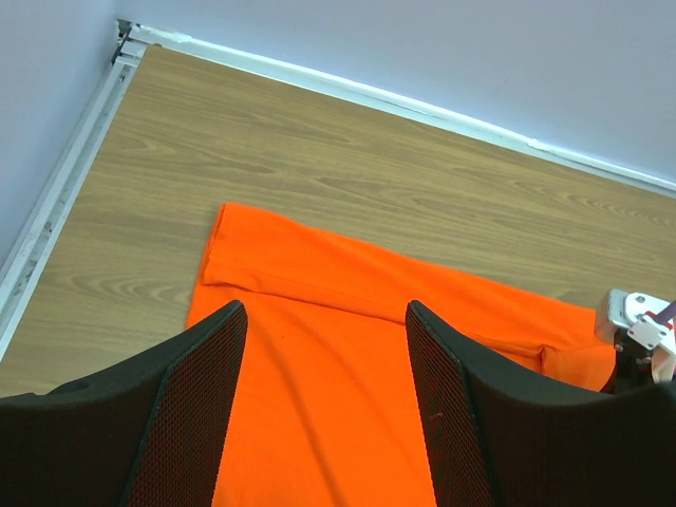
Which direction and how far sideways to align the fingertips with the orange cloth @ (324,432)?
left 0.8 centimeters

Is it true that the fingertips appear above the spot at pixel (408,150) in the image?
no

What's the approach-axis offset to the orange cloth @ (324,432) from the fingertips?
2.7 centimeters

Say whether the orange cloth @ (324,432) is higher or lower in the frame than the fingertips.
lower

